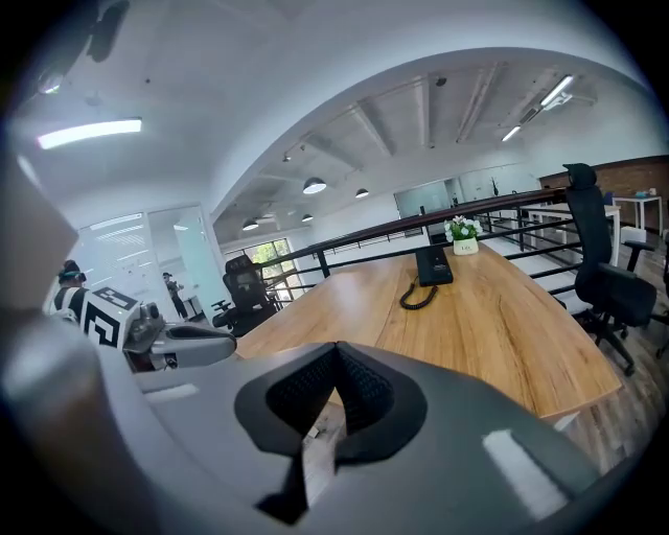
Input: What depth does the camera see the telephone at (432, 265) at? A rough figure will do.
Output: about 0.6 m
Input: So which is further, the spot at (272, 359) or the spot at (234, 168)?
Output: the spot at (234, 168)
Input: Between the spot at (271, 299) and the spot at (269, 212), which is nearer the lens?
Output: the spot at (271, 299)
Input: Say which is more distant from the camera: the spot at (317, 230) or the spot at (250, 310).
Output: the spot at (317, 230)
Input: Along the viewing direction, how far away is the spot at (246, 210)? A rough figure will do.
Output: about 4.8 m
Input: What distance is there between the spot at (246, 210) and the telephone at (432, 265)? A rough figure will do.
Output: about 5.8 m
